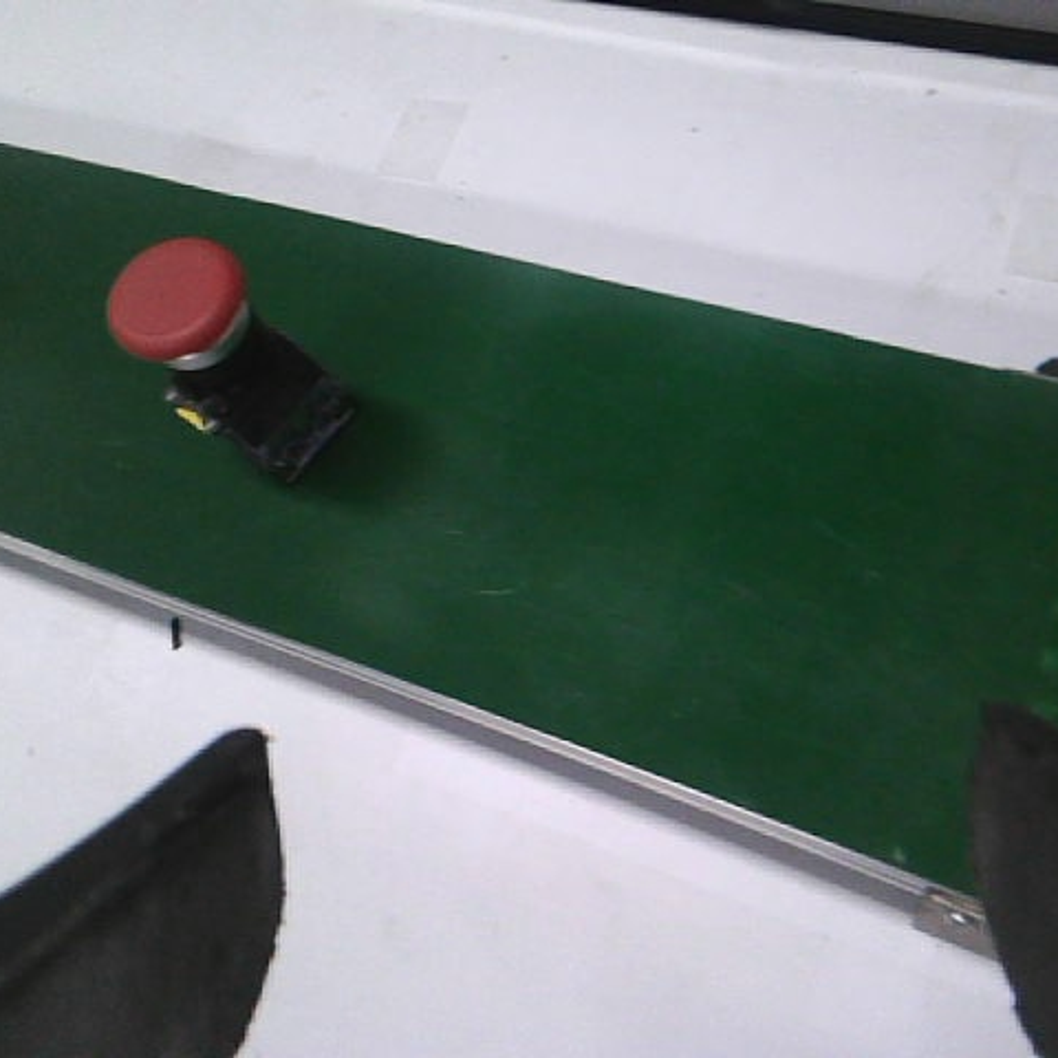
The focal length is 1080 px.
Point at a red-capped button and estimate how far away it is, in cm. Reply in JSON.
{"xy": [177, 296], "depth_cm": 29.0}
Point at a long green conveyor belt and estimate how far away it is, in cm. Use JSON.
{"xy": [741, 552], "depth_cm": 30.9}
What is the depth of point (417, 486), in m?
0.34
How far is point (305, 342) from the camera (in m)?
0.37
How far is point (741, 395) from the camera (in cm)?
33.0
